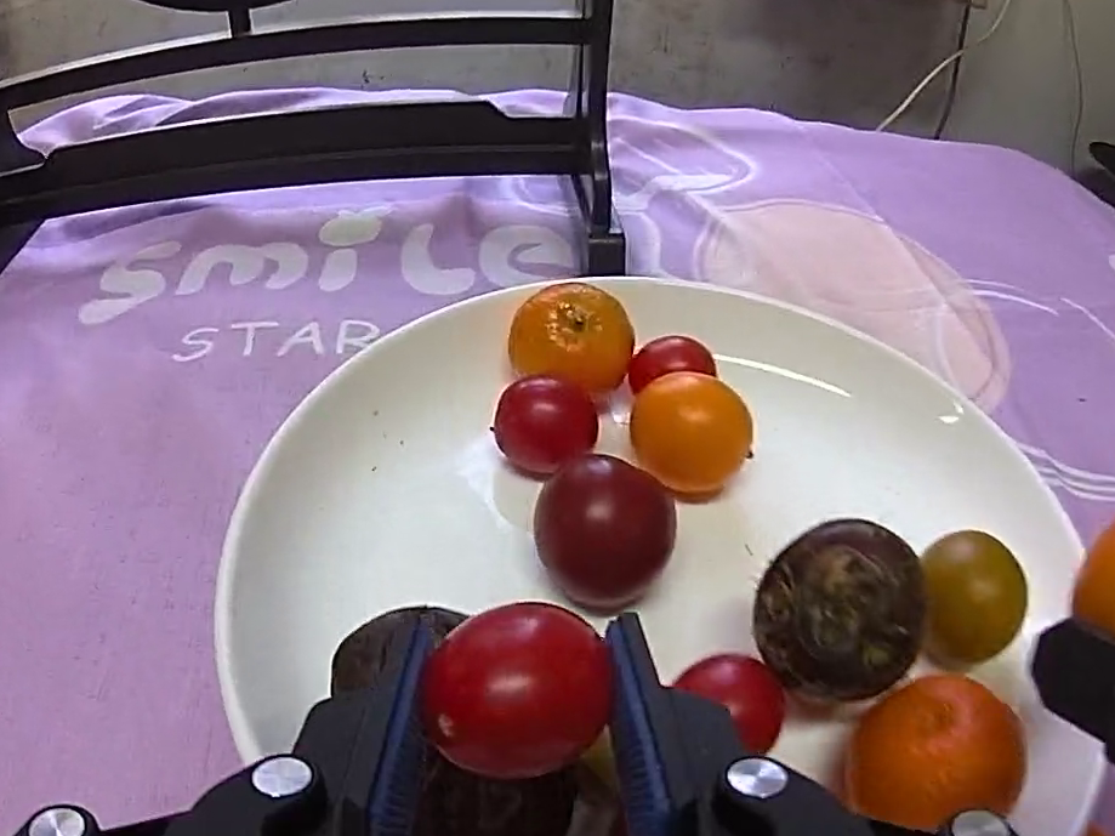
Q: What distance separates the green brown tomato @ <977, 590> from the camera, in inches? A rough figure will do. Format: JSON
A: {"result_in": 7}
